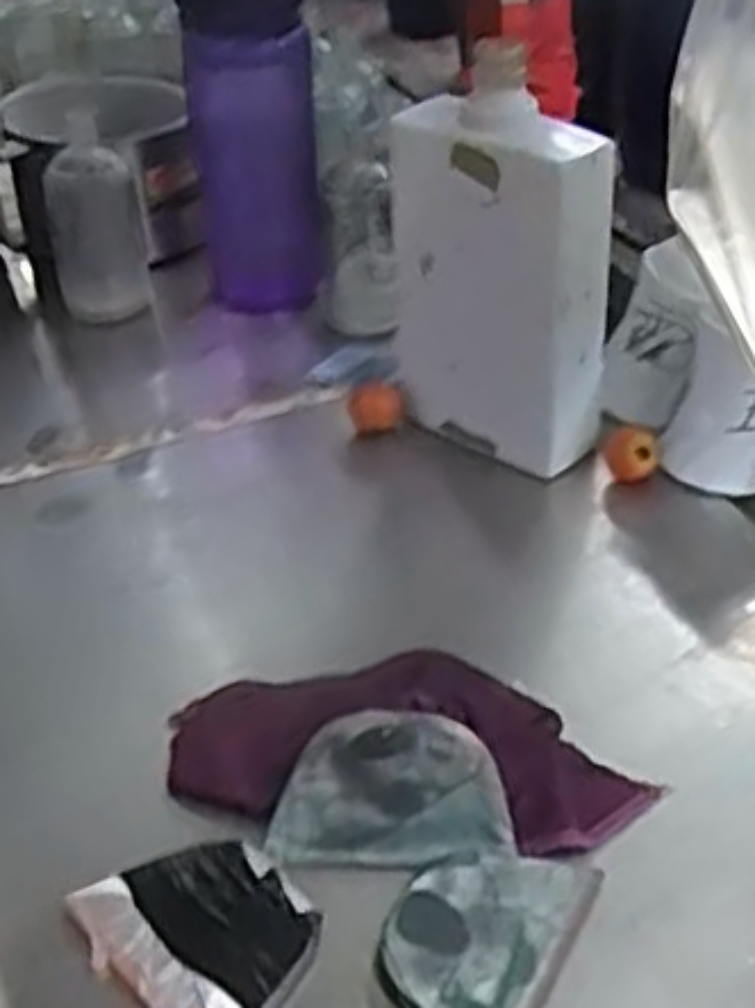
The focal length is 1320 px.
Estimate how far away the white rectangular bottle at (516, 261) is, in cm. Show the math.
Endpoints: (516, 89), (516, 469)
Physical size ~ 19.1 cm
Size in pixels = 469 - 89 = 380 px
Depth = focal length * physical size / size in pixels = 1320 * 19.1 / 380 = 66.3 cm
